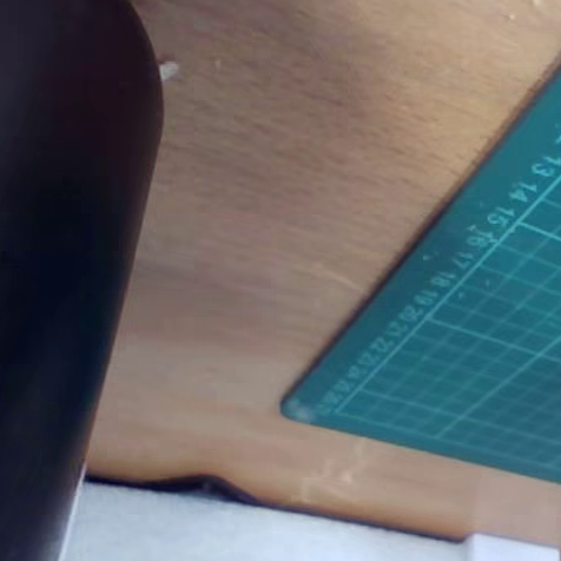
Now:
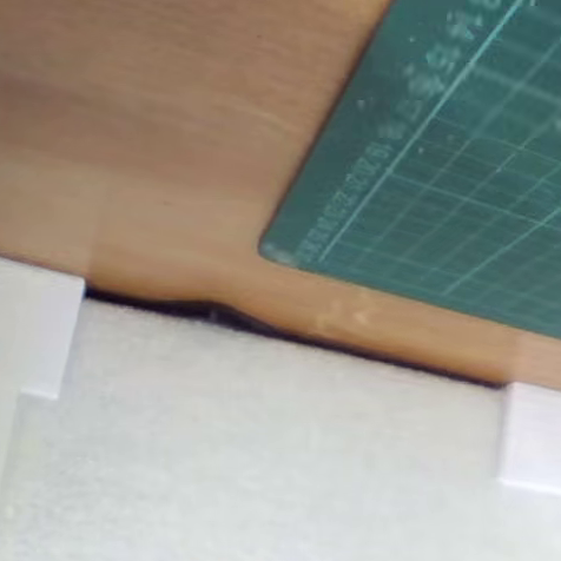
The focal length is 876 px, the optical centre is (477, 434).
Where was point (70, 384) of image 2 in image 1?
[72, 560]
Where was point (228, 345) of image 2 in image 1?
[218, 515]
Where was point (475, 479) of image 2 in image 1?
out of view
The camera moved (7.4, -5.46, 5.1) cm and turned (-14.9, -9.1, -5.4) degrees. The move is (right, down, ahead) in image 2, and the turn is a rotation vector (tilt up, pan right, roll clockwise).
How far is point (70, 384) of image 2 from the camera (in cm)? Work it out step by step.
Same point in image 1: (72, 560)
Lens distortion: too large to triangulate
Depth by eye ≈ 47.9 cm
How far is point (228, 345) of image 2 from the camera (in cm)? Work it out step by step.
Same point in image 1: (218, 515)
Lens distortion: small
Without the rotation = (218, 515) rotated by (14.9, 9.1, 5.4) degrees = (366, 269)
Disparity in x = 366 − 228 = 138 px
Pixels from centre = 366 − 477 = -111 px
Depth = (focal length × move right − pixels from centre × move ahead) / disparity = (876 × 7.4 − (-111) × 5.1) / 138 = (6482.4 − (-566.1)) / 138 = 7048.5 / 138 = 51.1 cm
